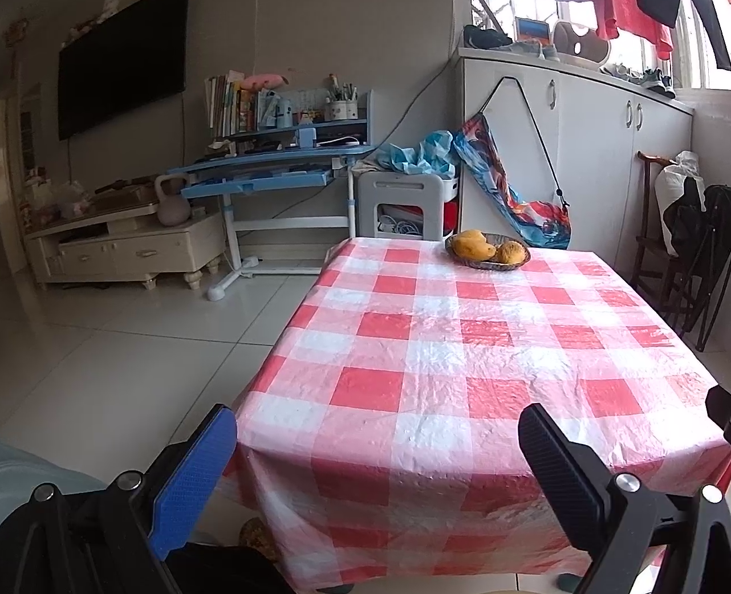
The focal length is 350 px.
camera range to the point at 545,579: 398 millimetres
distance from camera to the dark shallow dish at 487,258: 537 millimetres
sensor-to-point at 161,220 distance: 1408 millimetres
